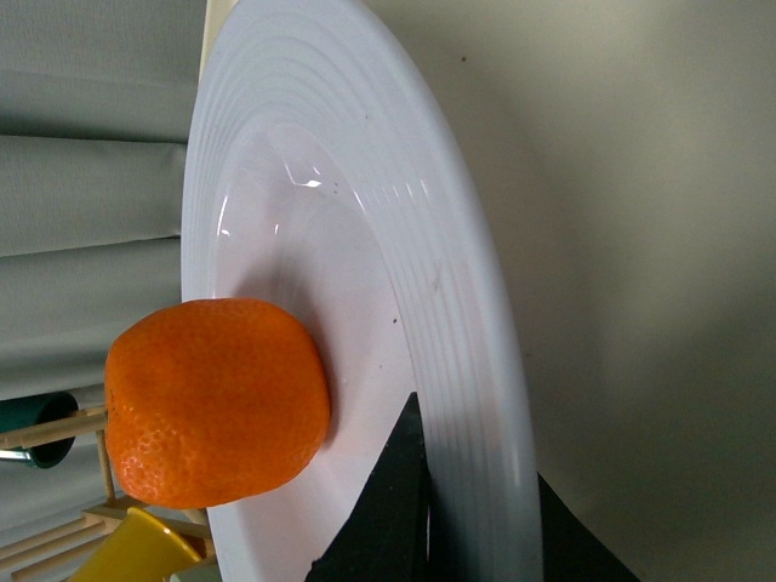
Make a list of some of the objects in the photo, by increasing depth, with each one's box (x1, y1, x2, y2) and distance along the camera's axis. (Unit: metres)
- orange fruit: [105, 298, 330, 508], 0.137 m
- white plate: [182, 0, 541, 582], 0.142 m
- gray curtain: [0, 0, 206, 544], 0.262 m
- yellow cup: [69, 507, 201, 582], 0.323 m

